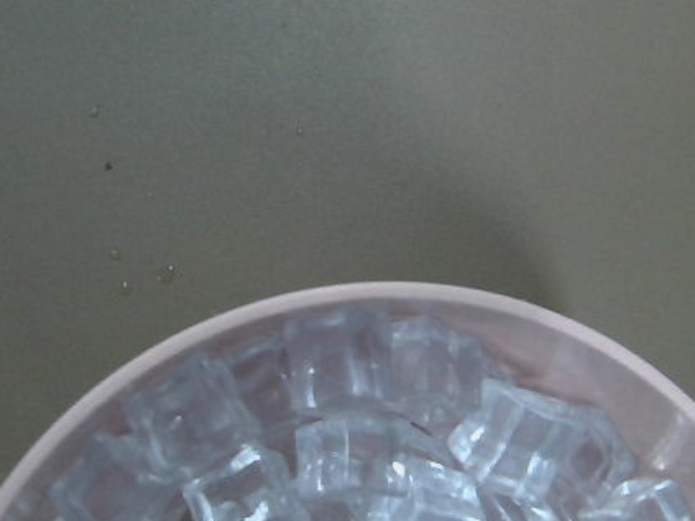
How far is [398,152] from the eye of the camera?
0.263 m

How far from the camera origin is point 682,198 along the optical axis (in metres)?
0.276

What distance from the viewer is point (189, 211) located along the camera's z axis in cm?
25.4

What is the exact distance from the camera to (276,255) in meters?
0.259

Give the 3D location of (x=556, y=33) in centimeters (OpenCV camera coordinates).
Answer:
(7.2, -7.8, 26.9)

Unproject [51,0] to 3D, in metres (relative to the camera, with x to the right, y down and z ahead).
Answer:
(-0.097, -0.085, 0.248)

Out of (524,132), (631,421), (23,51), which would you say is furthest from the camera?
(524,132)

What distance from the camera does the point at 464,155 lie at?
266 millimetres

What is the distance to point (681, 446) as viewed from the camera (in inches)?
7.31

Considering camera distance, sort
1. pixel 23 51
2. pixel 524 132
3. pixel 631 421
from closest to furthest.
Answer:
pixel 631 421 < pixel 23 51 < pixel 524 132

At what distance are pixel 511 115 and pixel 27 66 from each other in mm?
163

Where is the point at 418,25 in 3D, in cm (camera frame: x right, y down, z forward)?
(2.4, -8.0, 26.3)

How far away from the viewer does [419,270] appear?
0.265 metres

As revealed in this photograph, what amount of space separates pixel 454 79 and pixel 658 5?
7.7cm

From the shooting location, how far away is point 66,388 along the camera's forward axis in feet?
0.823

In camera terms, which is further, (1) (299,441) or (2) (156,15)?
(2) (156,15)

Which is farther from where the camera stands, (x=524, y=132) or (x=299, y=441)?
(x=524, y=132)

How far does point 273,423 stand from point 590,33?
176 mm

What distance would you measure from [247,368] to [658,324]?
16.3 centimetres

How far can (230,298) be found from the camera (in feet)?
0.847

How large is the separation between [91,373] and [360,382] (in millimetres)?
108

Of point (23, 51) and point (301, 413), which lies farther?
point (23, 51)
